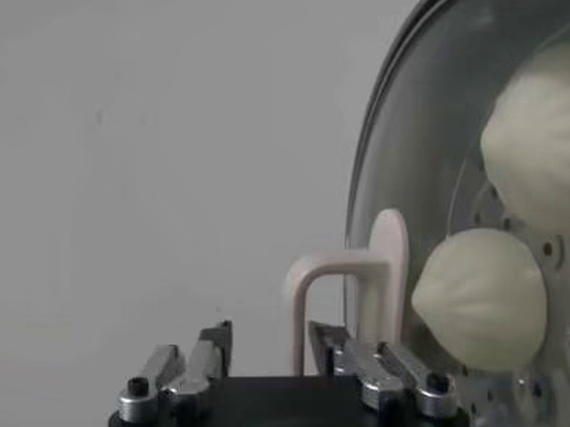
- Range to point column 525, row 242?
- Point column 525, row 242 lies at roughly 24.9 centimeters from the camera.
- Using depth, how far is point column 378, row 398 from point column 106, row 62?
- In the real scene, point column 378, row 398 and point column 106, row 62 are separated by 49.1 centimeters, point to point.
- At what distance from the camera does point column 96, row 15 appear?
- Relative to the camera, point column 96, row 15 sits at a depth of 50.8 centimeters.
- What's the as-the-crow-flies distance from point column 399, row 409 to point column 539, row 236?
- Straight-line distance, point column 399, row 409 to point column 539, row 236: 14.2 centimeters.
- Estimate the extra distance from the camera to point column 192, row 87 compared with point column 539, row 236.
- Point column 192, row 87 sits deeper in the scene than point column 539, row 236, by 28.1 centimeters.
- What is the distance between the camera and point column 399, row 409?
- The distance from the camera to point column 399, row 409 comes out to 15.2 centimeters.
